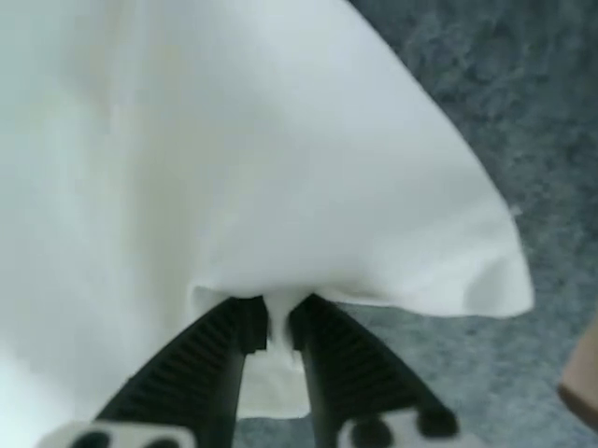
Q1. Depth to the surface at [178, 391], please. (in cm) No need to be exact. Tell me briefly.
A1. 11 cm from the camera.

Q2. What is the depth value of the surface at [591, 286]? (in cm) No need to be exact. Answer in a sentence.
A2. It's 12 cm away.

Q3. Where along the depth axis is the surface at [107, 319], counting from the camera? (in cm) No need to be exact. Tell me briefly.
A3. Estimated at 16 cm.

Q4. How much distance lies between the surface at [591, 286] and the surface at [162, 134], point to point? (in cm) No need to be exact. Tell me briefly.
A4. Straight line: 13 cm.

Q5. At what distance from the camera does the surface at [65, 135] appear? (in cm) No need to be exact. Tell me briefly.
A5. Roughly 12 cm from the viewpoint.

